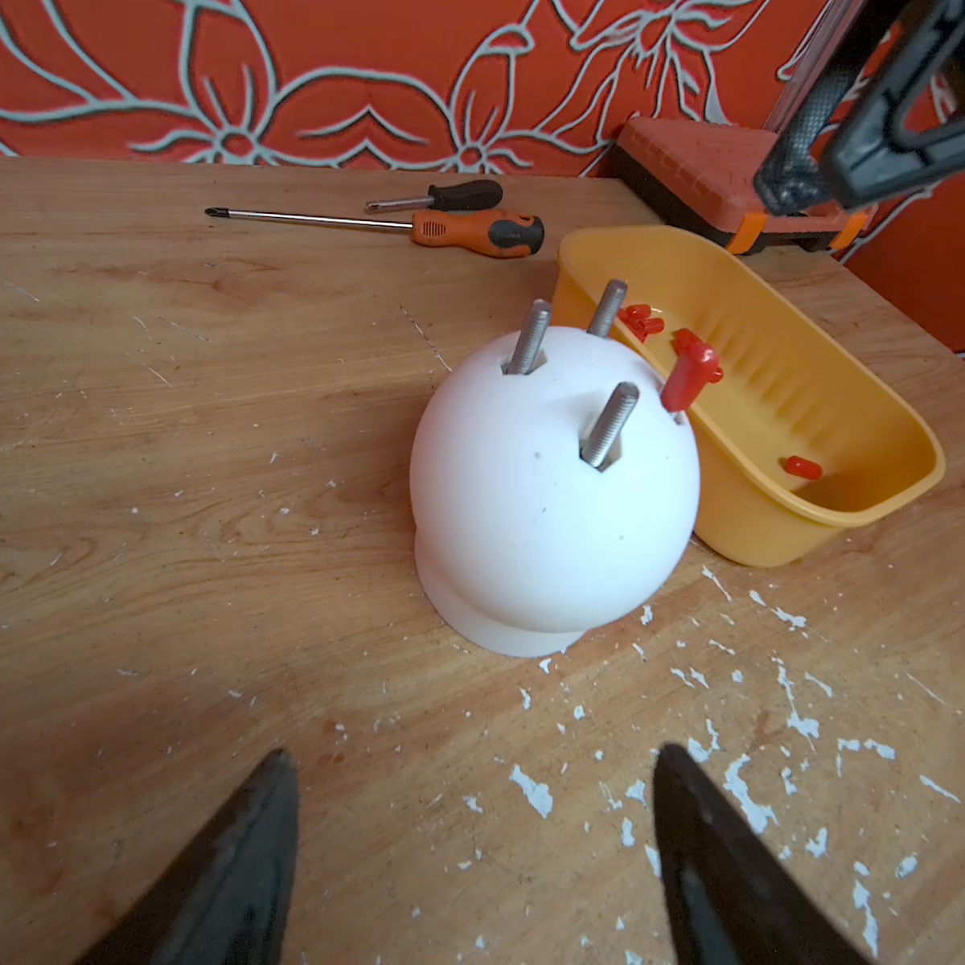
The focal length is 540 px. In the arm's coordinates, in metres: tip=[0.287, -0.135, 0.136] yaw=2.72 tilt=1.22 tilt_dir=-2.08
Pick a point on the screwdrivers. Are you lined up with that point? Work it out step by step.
Screwdrivers: pixel (478, 229)
Where the gripper would land if lowered vertically: (392, 882)
Error right in the image ≈ 0.027 m
Error up in the image ≈ 0.394 m
Image right, in the arm's axes = (cos(yaw), sin(yaw)) = (cos(2.72), sin(2.72)) = (-0.912, 0.409)
Image up, in the arm's axes = (-sin(yaw), cos(yaw)) = (-0.409, -0.912)
Move = error right * image right + error up * image up = 0.027 * (-0.912, 0.409) + 0.394 * (-0.409, -0.912) = (-0.186, -0.348) m
New position = tip + move = (0.287, -0.135) + (-0.186, -0.348) = (0.101, -0.483) m
Length of the move = sqrt((-0.186)^2 + (-0.348)^2) = 0.395 m
Lined up (within 0.02 m)? 0.395 >= 0.02, so no
